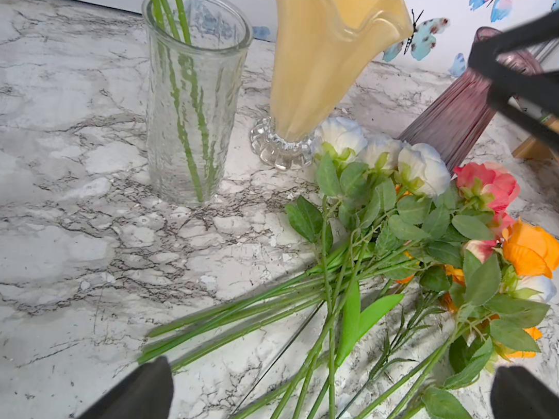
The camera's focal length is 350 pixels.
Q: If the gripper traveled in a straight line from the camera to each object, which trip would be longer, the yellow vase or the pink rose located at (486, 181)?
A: the pink rose
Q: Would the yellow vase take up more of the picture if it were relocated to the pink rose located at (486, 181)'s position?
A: no
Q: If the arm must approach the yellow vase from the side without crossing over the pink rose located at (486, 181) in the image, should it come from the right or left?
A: left
